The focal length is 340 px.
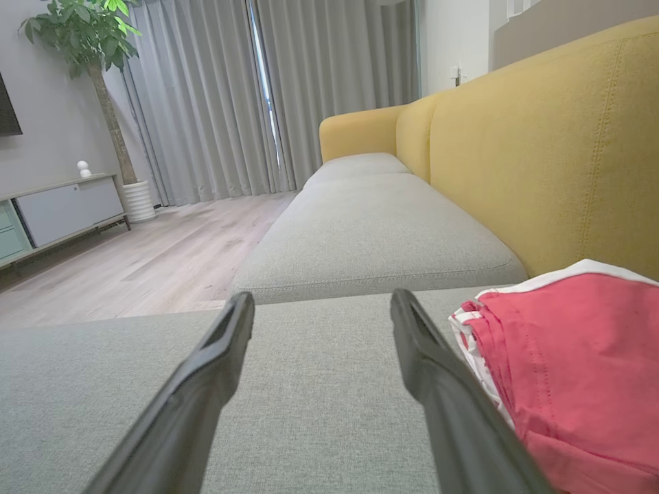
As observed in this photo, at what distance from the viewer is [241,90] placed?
349.1 centimetres

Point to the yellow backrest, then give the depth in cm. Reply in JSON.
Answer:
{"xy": [598, 137], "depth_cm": 47.6}

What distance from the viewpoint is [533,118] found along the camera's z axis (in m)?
0.609

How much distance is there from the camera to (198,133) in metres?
3.642

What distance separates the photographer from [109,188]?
8.755 ft

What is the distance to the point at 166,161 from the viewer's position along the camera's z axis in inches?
147.28

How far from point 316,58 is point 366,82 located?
523mm

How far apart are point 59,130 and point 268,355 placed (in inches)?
129.43

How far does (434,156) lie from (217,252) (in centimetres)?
126.0

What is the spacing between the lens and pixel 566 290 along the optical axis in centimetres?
24.3

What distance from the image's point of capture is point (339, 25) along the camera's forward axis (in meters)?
3.261

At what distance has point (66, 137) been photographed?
2.701 meters

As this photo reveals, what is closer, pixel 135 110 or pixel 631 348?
pixel 631 348

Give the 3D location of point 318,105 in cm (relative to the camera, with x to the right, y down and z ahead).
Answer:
(-11.6, -140.7, 348.1)

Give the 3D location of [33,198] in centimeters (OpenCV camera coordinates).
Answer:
(-182.2, -30.2, 200.2)

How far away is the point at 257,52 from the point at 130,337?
3613 millimetres

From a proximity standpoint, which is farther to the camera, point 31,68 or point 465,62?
point 31,68

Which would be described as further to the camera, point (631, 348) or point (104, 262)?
point (104, 262)
